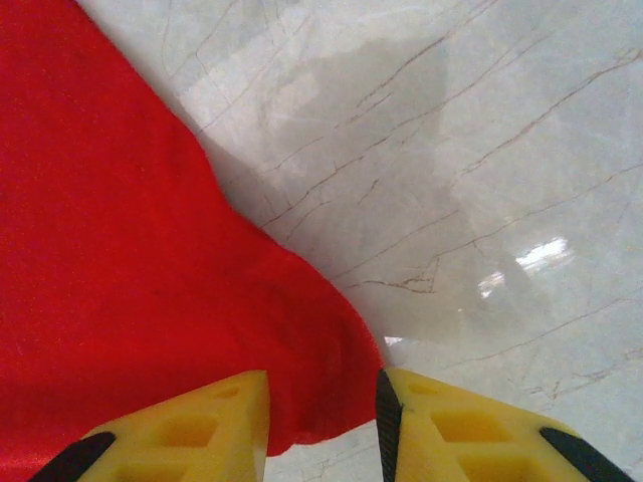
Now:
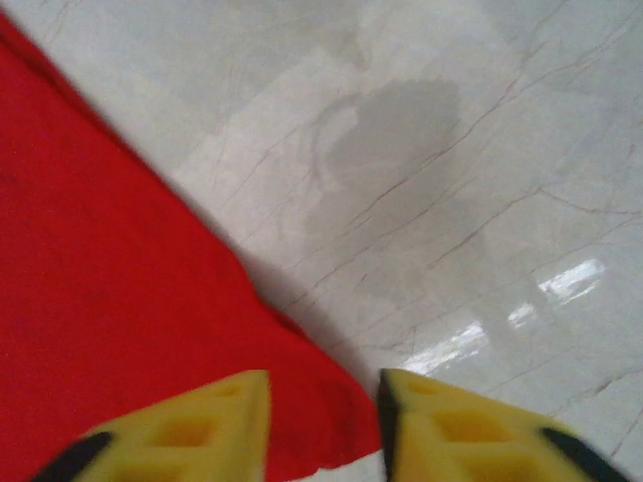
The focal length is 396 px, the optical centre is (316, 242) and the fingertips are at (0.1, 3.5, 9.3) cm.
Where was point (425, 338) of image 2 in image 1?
[450, 272]
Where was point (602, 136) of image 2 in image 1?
out of view
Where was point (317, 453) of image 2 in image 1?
[293, 423]
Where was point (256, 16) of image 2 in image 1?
out of view
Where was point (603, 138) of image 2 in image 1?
out of view
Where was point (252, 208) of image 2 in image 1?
[221, 75]
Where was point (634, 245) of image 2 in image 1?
out of view
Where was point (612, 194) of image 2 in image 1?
out of view
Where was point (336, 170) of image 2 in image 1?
[346, 17]
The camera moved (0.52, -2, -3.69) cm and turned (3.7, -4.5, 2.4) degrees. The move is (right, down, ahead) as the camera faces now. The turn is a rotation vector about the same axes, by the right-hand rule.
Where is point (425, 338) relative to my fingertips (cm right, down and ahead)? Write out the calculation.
Match in image 1: (450, 272)
Lens distortion: small
Without the rotation = (450, 272) rotated by (-3.7, 4.5, -2.4) degrees = (488, 293)
Shift in x = 488 - 425 = 63 px
Pixels from centre = 488 - 316 = 172 px
Depth = (focal length * move right - pixels from centre * move ahead) / shift = (396 * 0.52 - 172 * (-3.69)) / 63 = (205.92 - (-634.68)) / 63 = 840.6 / 63 = 13.3 cm
Right of the camera = (x - centre x) * depth / focal length = (425 - 316) * 13.3 / 396 = 3.7 cm
Down from the camera = (y - centre y) * depth / focal length = (338 - 242) * 13.3 / 396 = 3.2 cm
Offset = (right, down, depth) - fingertips = (3.7, 3.2, 13.3) - (0.1, 3.5, 9.3) = (3.6, -0.3, 4.0) cm
Would the fingertips close on that exact spot? no
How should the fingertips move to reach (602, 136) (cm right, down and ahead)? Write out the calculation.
Match in image 1: out of view, so can't triangulate
Estimated depth ~ 10.4 cm
Right of the camera = (x - centre x) * depth / focal length = (602 - 316) * 10.4 / 396 = 7.5 cm
Down from the camera = (y - centre y) * depth / focal length = (136 - 242) * 10.4 / 396 = -2.8 cm
Offset = (right, down, depth) - fingertips = (7.5, -2.8, 10.4) - (0.1, 3.5, 9.3) = (7.4, -6.3, 1.1) cm
Would the fingertips close on that exact spot? no
